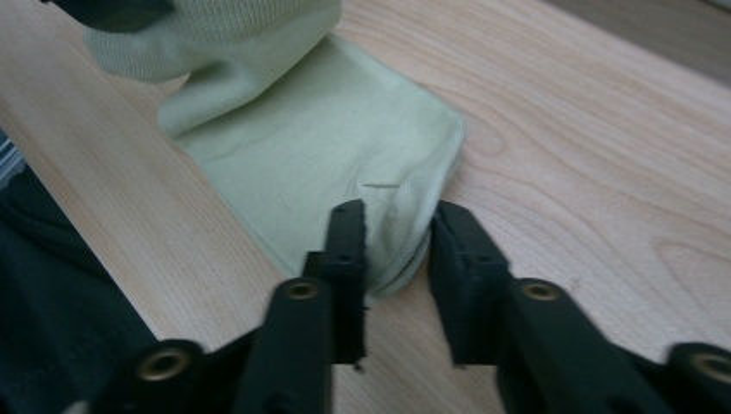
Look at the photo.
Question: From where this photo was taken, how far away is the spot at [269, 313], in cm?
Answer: 6.3 centimetres

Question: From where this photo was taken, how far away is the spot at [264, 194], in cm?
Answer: 12.8 centimetres

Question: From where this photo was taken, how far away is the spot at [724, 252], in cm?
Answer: 10.8 centimetres

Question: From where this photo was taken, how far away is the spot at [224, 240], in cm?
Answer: 14.2 centimetres

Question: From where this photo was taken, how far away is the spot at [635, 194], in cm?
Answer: 11.7 centimetres

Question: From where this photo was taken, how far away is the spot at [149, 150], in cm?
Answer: 16.2 centimetres

